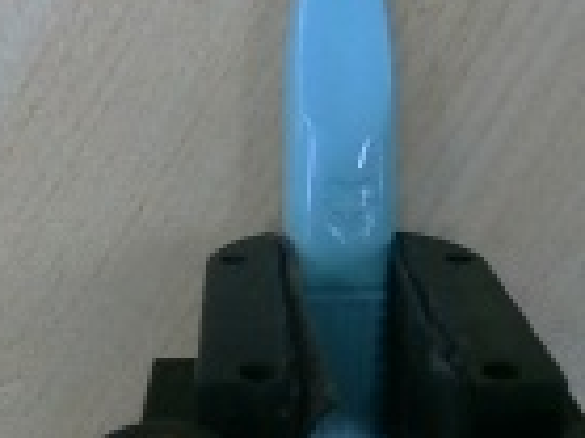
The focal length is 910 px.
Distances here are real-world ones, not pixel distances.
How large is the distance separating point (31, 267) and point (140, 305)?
1.4cm

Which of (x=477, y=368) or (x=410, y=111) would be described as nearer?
(x=477, y=368)

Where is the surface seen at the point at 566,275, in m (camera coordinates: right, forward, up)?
(0.033, 0.112, -0.007)

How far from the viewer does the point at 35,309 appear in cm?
10.8

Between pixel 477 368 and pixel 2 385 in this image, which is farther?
pixel 2 385

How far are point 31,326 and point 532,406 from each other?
0.205 feet

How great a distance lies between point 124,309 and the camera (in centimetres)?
10.9

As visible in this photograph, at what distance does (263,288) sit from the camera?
84 millimetres

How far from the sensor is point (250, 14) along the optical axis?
104 millimetres

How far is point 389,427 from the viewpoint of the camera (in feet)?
0.309

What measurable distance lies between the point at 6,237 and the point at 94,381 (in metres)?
0.020

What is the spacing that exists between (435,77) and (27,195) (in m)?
0.050

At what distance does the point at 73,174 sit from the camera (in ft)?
0.349

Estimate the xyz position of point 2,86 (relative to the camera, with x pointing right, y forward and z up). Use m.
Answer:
(-0.034, 0.104, 0.015)

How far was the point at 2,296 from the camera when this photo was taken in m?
0.108

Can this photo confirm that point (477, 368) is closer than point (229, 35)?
Yes

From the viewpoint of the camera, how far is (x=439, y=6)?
106 mm
